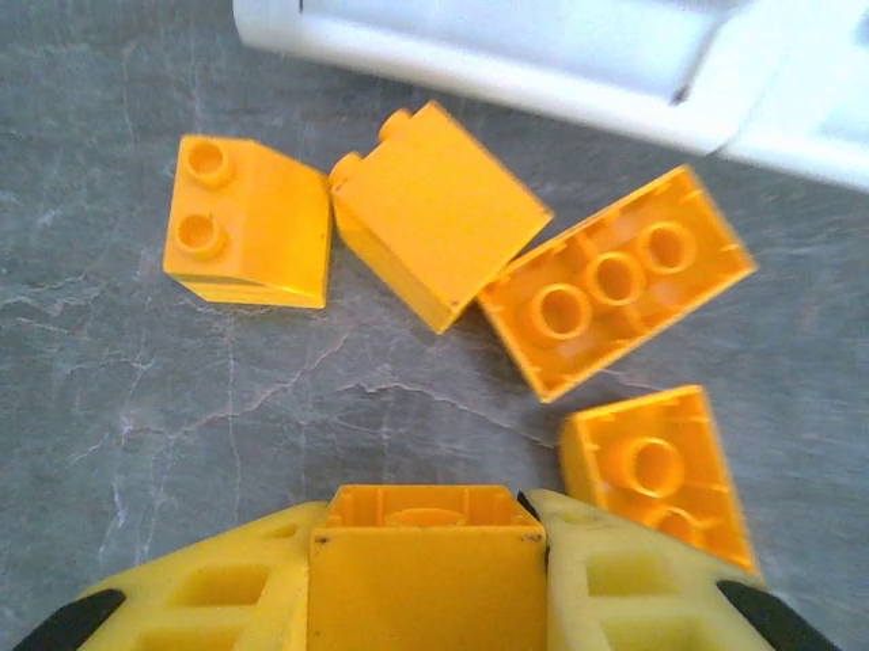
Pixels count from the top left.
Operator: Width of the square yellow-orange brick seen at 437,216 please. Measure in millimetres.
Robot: About 39mm.
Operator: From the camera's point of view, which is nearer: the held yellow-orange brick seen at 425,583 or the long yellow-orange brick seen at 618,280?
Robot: The held yellow-orange brick.
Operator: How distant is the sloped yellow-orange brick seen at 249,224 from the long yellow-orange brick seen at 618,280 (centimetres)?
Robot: About 8.7cm.
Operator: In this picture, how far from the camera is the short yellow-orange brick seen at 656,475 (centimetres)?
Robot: About 12.3cm.
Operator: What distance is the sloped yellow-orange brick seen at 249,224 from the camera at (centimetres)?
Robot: About 11.5cm.
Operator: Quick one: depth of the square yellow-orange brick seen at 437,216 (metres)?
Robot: About 0.117m.
